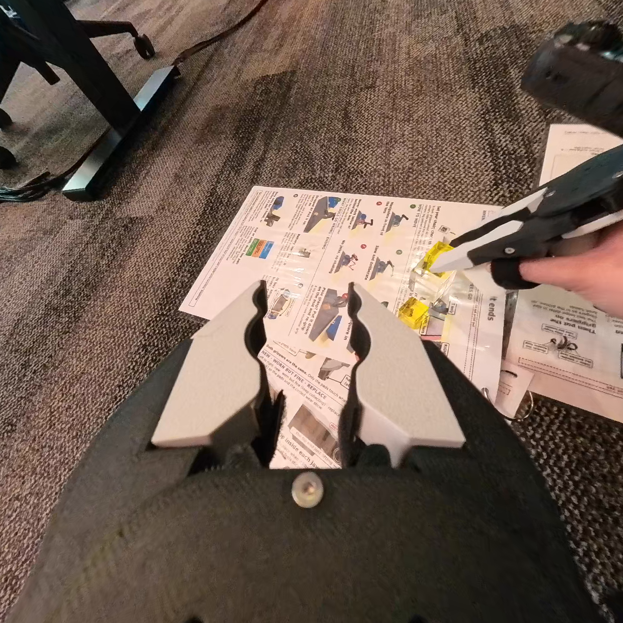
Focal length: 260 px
Of the surface at [331, 378] and the surface at [305, 38], the one sitting further away is the surface at [305, 38].
Along the camera's viewing axis, the surface at [16, 590] is 28.9 centimeters out.
The range from the camera to the laminated sheet located at [337, 236] is 41.1 centimeters.
Comparing the surface at [330, 604] and the surface at [138, 322], the smaller distance from the camera belongs to the surface at [330, 604].
Checking the surface at [469, 252] against the surface at [433, 417], the one with less depth is the surface at [433, 417].
From the laminated sheet located at [337, 236] to the surface at [331, 378] it is 22.1 centimeters.
